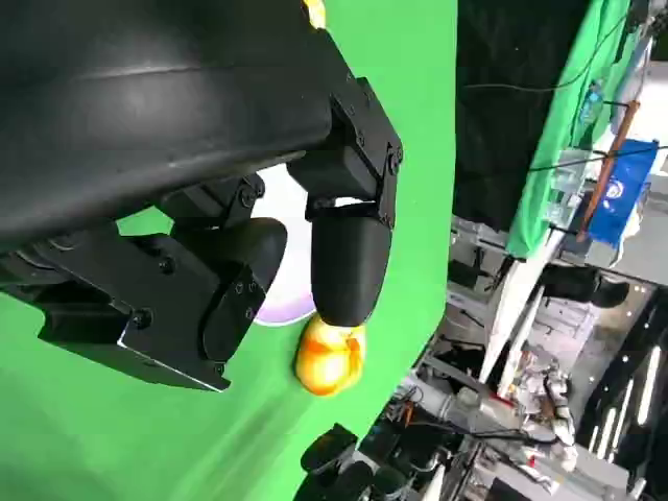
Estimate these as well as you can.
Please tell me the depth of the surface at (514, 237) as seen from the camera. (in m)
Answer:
roughly 0.996 meters
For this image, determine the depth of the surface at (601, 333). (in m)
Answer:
roughly 3.717 meters
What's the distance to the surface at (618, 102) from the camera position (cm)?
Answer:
roughly 112.2 centimeters
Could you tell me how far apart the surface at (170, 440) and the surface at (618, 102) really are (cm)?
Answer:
roughly 133.4 centimeters
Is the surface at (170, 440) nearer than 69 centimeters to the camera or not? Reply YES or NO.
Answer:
YES
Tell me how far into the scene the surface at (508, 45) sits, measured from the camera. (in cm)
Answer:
roughly 75.7 centimeters
